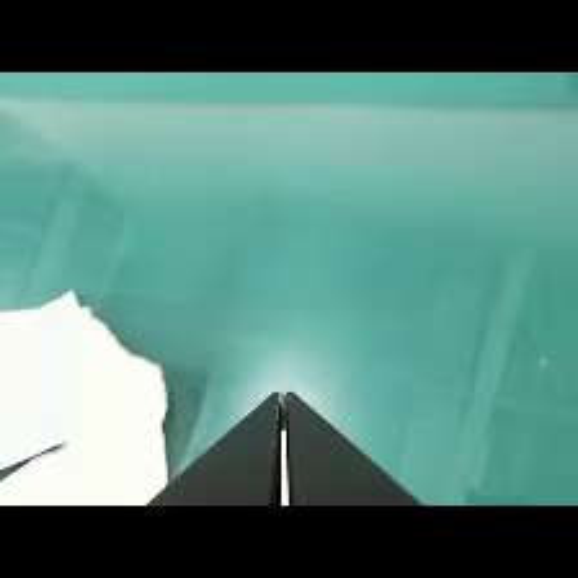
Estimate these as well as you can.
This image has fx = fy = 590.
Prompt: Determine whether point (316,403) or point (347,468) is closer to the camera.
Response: Point (347,468).

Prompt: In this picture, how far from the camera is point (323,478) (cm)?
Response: 11.7 centimeters.

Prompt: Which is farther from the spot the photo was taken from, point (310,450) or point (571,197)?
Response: Point (571,197).

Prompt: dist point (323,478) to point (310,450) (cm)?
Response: 1.4 centimeters.

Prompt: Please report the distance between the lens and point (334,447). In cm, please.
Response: 13.0 centimeters.

